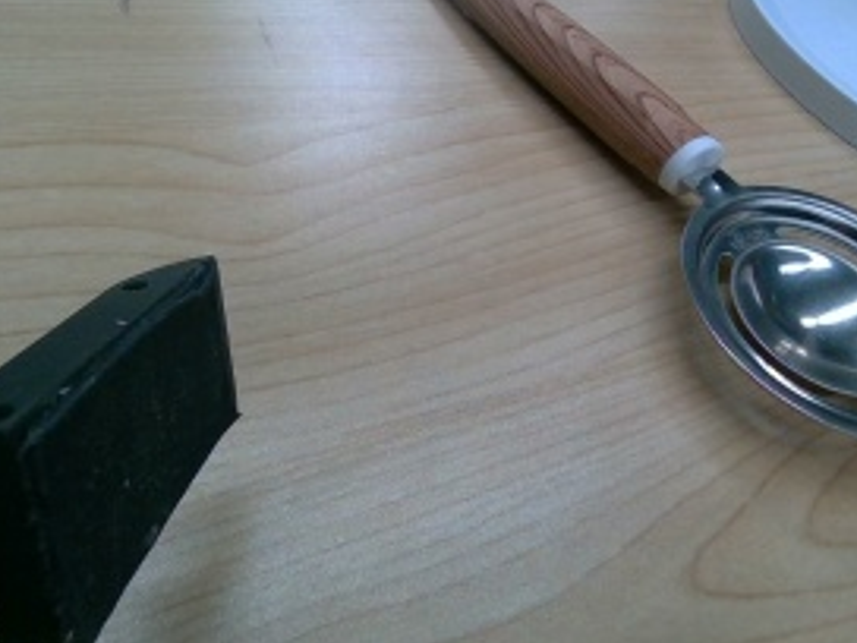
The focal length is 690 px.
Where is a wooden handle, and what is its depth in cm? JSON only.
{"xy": [597, 86], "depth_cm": 18.3}
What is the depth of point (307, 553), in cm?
10.7
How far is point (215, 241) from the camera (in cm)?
14.2
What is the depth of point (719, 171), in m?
0.175
